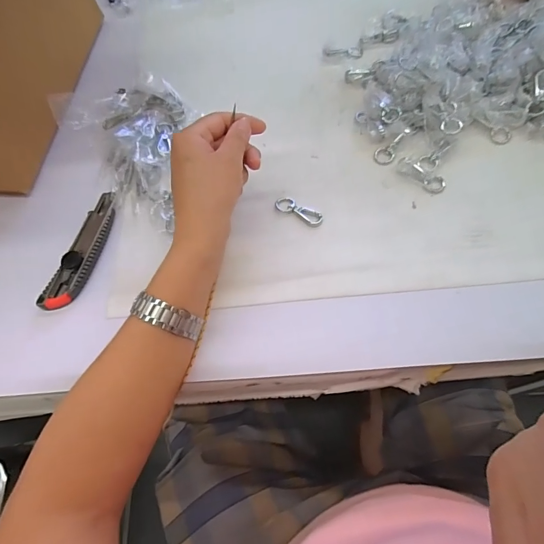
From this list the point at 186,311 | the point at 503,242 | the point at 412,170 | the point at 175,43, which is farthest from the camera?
the point at 175,43

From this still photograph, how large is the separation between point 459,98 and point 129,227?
1.364ft

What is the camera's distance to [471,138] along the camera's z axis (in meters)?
0.445

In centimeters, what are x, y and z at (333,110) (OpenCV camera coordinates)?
(8.1, -21.2, 49.4)

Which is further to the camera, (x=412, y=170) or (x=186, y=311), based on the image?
(x=412, y=170)

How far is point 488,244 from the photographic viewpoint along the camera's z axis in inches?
15.32

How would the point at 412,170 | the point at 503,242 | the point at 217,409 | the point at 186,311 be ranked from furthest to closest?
1. the point at 217,409
2. the point at 412,170
3. the point at 503,242
4. the point at 186,311

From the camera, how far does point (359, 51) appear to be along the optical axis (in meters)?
0.534

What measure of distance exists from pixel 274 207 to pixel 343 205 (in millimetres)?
78

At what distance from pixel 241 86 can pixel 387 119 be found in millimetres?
209

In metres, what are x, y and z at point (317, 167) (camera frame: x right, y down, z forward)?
(0.055, -0.126, 0.456)

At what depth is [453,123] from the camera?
1.432 ft

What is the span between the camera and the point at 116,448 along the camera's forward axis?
0.952 ft

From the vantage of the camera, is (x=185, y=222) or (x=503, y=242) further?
(x=503, y=242)

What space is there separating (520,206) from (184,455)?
474mm

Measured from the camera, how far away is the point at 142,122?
0.491 metres

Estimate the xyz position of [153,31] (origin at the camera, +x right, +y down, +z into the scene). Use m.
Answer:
(-0.184, -0.374, 0.584)

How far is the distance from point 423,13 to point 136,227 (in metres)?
0.501

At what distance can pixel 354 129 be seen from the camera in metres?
0.478

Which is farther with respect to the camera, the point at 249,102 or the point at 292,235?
the point at 249,102

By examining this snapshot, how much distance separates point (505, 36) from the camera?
489 mm

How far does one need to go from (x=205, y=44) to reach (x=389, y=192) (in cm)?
36.3

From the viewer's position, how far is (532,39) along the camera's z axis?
17.43 inches
